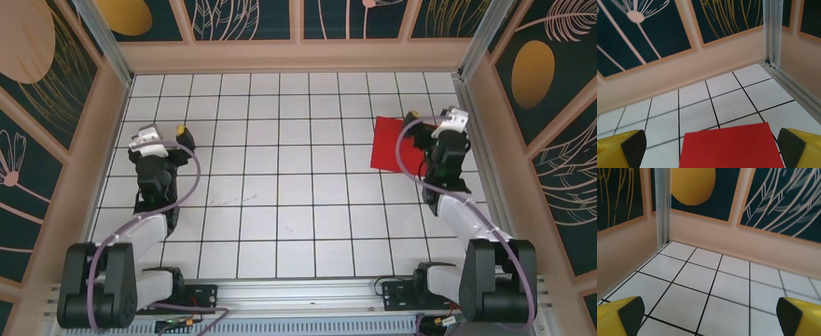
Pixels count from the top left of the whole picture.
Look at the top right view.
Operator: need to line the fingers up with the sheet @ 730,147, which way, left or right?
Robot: The answer is right.
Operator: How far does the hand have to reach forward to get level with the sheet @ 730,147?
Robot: 13.1 cm in the pointing direction.
